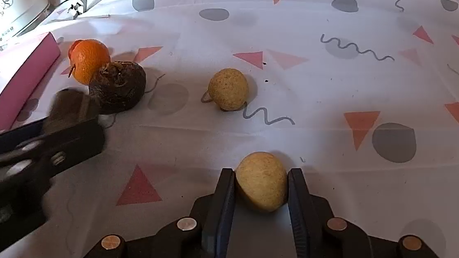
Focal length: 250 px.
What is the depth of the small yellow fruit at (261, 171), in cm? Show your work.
True size ≈ 2.8 cm
Opposite edges: (261, 151), (261, 210)
Apparent size = 210 − 151 = 59 px
Distance = focal length × true size ÷ apparent size = 250 × 2.8 ÷ 59 = 11.9 cm
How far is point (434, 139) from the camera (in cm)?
13.8
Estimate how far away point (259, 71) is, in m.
0.190
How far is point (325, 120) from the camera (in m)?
0.154
